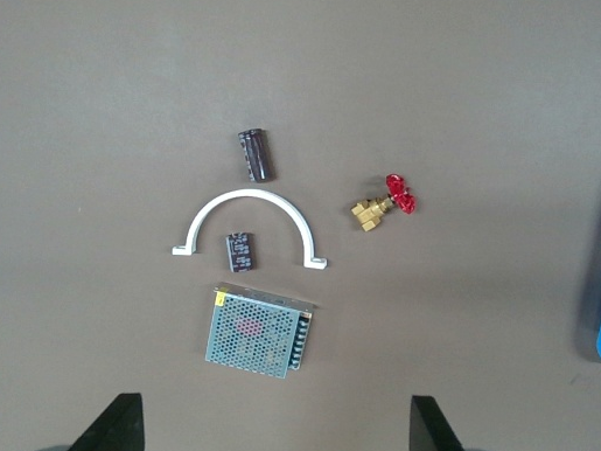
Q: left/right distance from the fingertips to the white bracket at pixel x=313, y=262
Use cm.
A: Right by 2.0 cm.
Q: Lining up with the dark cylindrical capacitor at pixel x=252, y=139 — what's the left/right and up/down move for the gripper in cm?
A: Left by 5.3 cm, up by 16.0 cm.
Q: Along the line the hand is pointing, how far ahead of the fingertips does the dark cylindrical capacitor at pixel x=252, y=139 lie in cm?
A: ~39.7 cm.
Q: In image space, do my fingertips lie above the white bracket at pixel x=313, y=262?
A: No.
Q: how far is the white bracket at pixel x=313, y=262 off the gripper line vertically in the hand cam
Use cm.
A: Up by 1.0 cm.
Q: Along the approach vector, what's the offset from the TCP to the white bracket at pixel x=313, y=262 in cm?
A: ~41.2 cm.
